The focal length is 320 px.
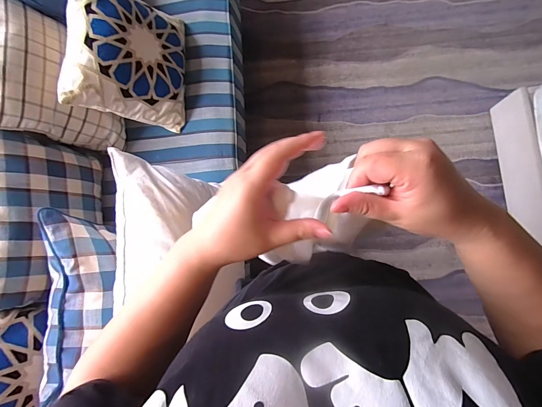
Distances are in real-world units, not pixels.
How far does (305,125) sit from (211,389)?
142.4 centimetres

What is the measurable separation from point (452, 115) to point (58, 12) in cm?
161.0

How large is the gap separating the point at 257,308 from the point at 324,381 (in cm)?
8.0

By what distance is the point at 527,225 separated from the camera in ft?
4.329

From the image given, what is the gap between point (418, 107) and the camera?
146.6 cm

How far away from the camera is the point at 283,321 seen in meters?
0.242

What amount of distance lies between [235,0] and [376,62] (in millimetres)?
696

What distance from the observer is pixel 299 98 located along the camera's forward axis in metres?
1.561

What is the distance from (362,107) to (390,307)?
4.634 feet

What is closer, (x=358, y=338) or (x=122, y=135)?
(x=358, y=338)

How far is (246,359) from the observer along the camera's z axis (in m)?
0.217

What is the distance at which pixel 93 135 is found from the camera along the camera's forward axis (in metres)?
1.044

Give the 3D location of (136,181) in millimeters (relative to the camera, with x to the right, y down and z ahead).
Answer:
(-329, -55, 798)

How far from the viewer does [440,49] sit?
148.9 cm

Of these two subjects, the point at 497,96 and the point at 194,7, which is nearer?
the point at 194,7

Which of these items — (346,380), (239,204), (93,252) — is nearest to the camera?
(346,380)

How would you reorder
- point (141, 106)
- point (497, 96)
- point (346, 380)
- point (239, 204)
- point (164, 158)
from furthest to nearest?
point (497, 96), point (164, 158), point (141, 106), point (239, 204), point (346, 380)

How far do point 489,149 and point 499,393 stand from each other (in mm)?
1631

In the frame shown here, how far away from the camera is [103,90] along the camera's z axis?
0.931m

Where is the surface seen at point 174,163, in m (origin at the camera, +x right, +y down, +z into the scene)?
(-0.327, -0.136, 1.102)

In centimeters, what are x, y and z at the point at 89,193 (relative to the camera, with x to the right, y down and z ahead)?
(-56.4, -3.2, 102.1)

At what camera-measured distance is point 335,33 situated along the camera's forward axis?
5.202 feet
